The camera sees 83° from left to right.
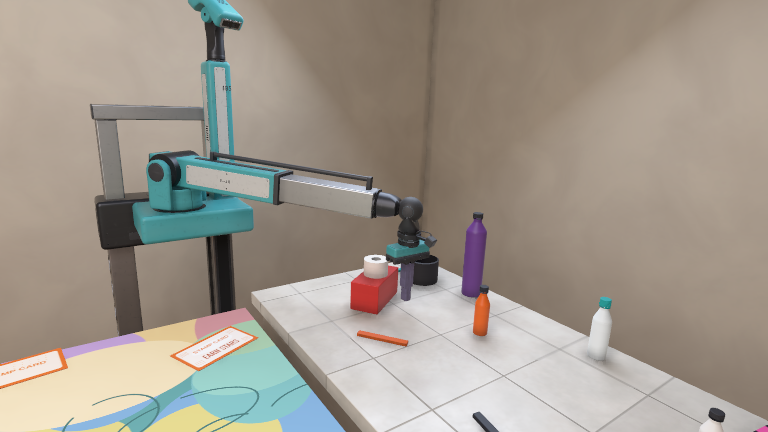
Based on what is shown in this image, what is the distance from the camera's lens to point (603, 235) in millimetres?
2070

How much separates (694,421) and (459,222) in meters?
2.023

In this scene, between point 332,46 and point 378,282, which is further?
point 332,46

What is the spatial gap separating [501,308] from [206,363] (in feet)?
2.813

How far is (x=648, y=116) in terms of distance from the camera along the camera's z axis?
6.066ft

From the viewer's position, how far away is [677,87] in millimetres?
1748

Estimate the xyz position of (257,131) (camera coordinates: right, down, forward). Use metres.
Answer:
(-0.688, -0.459, 2.360)

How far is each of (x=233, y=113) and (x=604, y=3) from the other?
1.851 metres

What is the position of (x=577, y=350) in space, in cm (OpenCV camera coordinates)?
(50.6, 35.2, 113.5)

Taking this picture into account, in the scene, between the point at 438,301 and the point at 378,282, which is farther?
the point at 438,301

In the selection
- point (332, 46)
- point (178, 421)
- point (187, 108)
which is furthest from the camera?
point (332, 46)

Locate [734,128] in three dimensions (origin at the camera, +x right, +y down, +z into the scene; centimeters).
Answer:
(130.1, -32.5, 161.1)

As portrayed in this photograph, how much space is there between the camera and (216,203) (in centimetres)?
154.0

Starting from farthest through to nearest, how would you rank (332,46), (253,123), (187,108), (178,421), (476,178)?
(476,178) > (332,46) > (253,123) > (187,108) > (178,421)

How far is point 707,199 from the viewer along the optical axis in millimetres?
1707

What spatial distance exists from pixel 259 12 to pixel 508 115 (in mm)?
1441

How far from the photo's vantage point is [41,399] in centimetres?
88.1

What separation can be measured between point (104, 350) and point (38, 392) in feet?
0.544

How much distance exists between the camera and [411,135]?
2961mm

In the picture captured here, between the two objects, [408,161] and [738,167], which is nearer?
[738,167]

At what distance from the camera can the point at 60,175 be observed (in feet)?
6.270

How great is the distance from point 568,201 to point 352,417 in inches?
67.29

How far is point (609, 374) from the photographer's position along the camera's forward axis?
103.5cm
